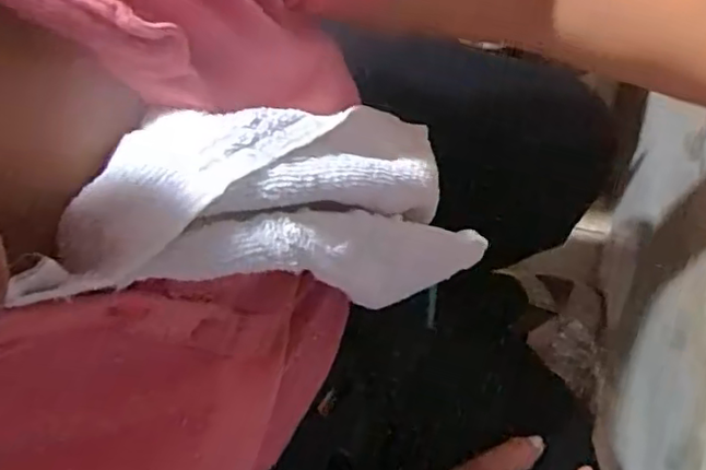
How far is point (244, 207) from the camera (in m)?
0.243
